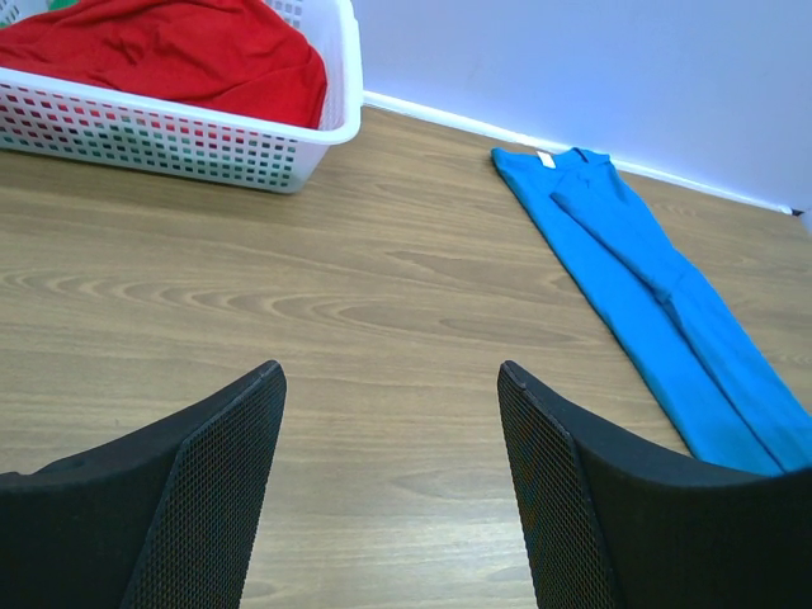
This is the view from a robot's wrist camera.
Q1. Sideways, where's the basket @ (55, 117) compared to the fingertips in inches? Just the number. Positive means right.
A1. -10.3

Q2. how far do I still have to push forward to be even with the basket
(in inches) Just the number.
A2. 10.6

